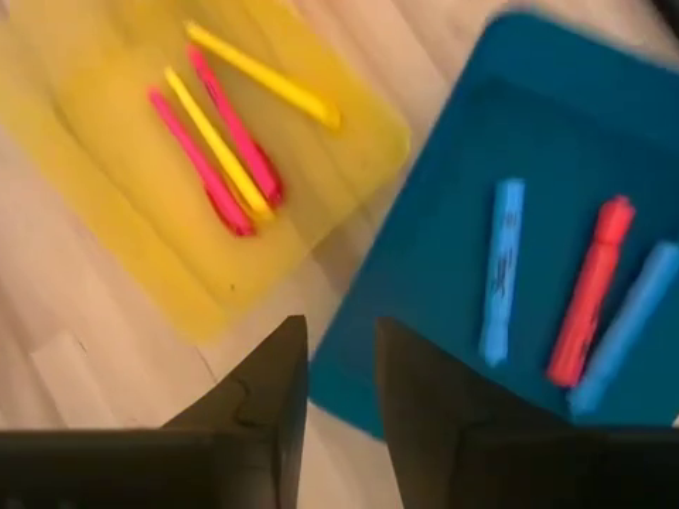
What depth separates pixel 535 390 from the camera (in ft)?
1.065

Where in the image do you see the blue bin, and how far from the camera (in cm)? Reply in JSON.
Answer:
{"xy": [434, 269], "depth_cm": 33.0}

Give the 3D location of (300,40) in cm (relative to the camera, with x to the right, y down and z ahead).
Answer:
(-2.9, -15.7, 33.4)

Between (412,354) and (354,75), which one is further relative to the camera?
(354,75)

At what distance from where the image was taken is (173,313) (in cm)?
34.7

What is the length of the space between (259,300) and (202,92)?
0.163 meters

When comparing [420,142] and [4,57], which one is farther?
[4,57]

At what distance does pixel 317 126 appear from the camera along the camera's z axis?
33.5 centimetres

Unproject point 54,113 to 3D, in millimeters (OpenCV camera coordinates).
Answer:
(-232, -114, 352)

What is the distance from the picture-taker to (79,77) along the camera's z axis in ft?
1.148

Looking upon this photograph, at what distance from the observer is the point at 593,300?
0.306 metres

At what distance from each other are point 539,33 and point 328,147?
0.146 meters

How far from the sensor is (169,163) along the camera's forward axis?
0.345m

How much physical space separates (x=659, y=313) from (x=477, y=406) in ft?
0.965

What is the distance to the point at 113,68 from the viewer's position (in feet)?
1.140

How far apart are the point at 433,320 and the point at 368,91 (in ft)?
0.557

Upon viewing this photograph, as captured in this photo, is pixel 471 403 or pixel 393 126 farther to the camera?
pixel 393 126

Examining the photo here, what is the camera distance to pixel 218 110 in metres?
0.338
